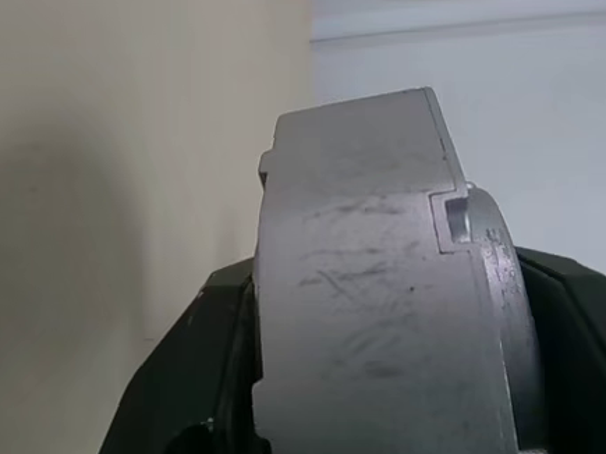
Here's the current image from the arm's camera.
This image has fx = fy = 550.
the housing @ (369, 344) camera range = 68 mm.
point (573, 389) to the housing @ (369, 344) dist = 26 mm.
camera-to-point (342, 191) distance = 79 mm.
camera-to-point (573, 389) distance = 68 mm.
